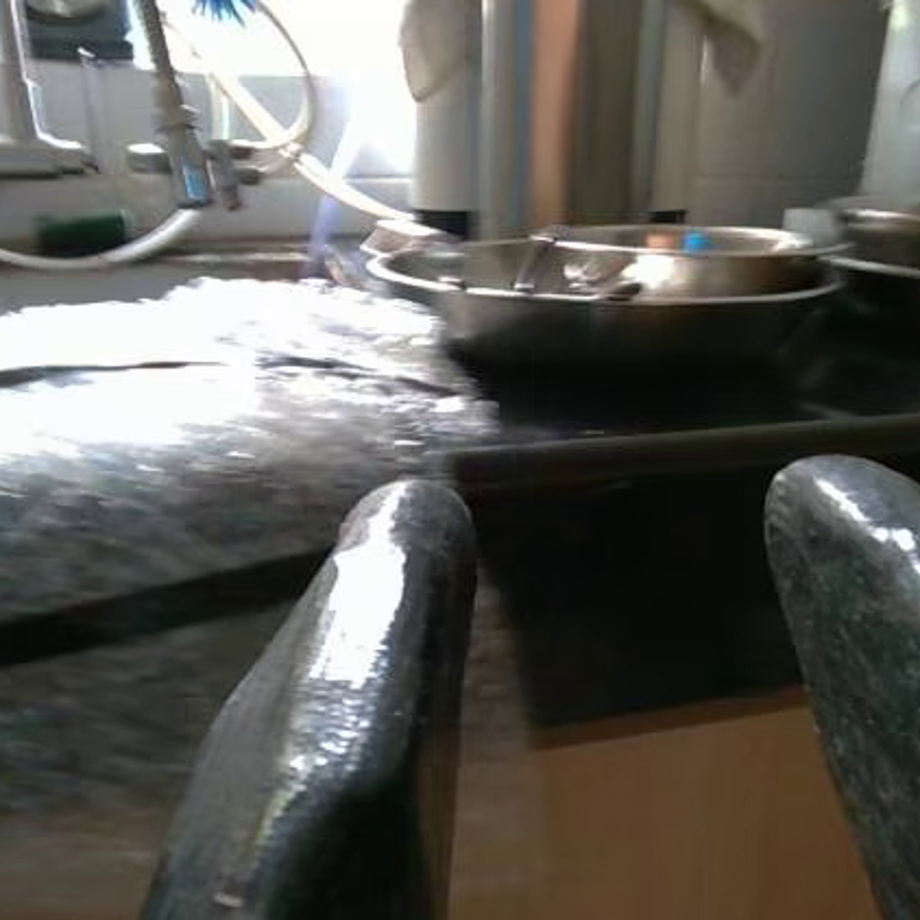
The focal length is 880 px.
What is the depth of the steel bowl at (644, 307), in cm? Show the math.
True span ≈ 14.0 cm
Edge pixels: (407, 297), (810, 315)
Span in the image = sqrt((810 - 407)^2 + (315 - 297)^2) = 403 px
Distance = focal length * true span / span in the image = 880 * 14.0 / 403 = 30.6 cm
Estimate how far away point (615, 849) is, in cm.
33.7
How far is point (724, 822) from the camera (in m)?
0.347
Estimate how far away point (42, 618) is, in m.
0.200
